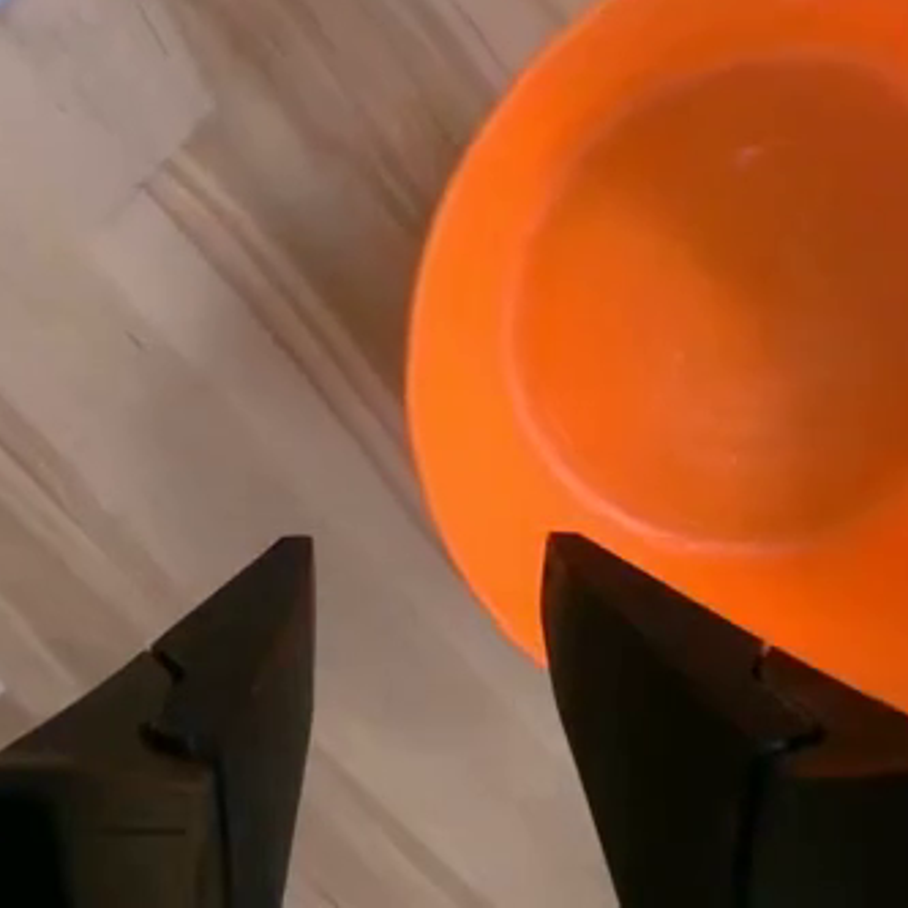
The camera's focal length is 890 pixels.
The sideways correction needed to align the end effector with the orange bowl near [803, 361] is 7 centimeters right.
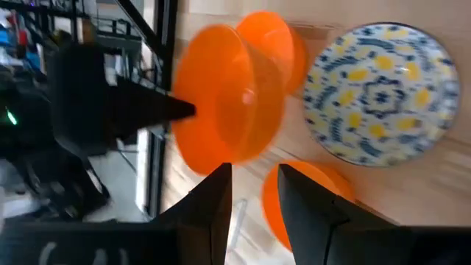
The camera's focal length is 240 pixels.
The sideways correction needed to align the end effector with the held bowl near [228, 103] is 2 centimeters left.
